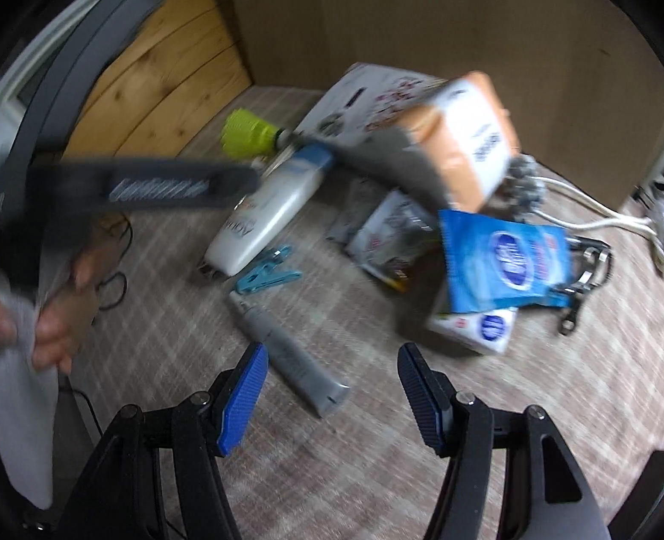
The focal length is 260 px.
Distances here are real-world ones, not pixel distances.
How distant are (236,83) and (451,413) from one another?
19.28 inches

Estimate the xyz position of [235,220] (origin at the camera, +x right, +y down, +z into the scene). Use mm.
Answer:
(-72, -37, 186)

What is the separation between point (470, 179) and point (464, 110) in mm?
48

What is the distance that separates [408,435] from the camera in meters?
0.146

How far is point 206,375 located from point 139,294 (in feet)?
0.499

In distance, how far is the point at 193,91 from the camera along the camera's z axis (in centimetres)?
29.5

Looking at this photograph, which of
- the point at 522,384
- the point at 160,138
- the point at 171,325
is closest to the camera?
the point at 522,384

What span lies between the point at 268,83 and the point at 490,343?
17.55 inches

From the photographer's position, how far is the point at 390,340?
0.570 ft

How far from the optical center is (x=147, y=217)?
30.5 cm

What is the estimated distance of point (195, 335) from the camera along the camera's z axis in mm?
215

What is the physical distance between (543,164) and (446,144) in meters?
0.140

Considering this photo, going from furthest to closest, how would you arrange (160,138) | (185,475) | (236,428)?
(160,138), (236,428), (185,475)

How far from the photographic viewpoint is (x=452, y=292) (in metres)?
0.138

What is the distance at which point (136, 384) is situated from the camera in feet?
0.707

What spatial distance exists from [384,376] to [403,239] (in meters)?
0.096

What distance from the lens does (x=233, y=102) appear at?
1.169ft

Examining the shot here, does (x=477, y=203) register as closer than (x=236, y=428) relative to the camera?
No

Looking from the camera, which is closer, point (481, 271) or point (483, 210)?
point (481, 271)

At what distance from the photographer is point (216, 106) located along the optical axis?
0.342 meters

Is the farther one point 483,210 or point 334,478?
point 483,210

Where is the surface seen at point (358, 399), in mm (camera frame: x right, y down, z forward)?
(18, 89, 164)

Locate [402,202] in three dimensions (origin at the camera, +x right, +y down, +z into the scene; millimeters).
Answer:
(49, -47, 174)
